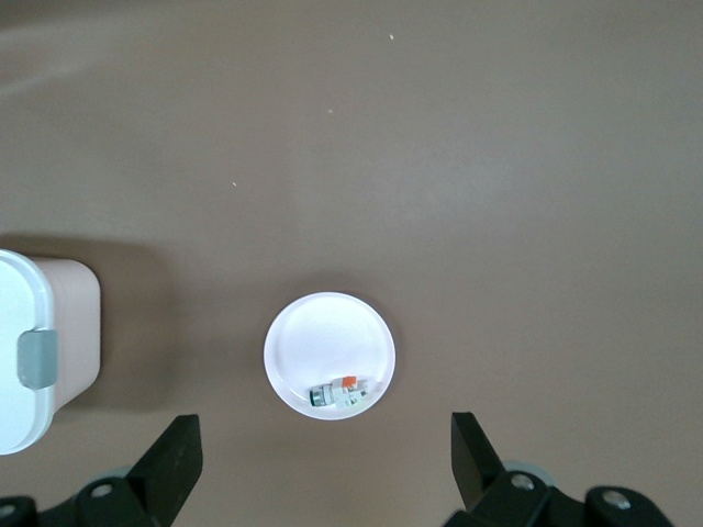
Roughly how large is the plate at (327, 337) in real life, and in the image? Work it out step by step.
Physical size ≈ 18.4 cm
Edge pixels: (264, 356), (394, 356)
Apparent size = 394 - 264 = 130 px
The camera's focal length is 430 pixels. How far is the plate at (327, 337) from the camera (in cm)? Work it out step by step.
Distance = focal length * physical size / apparent size = 430 * 18.4 / 130 = 60.9 cm
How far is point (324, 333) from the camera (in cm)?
60.4
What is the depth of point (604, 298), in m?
0.589
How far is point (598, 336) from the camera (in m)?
0.595
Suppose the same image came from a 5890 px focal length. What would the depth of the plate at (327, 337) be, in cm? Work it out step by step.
Distance = focal length * physical size / apparent size = 5890 * 18.4 / 130 = 833.7 cm
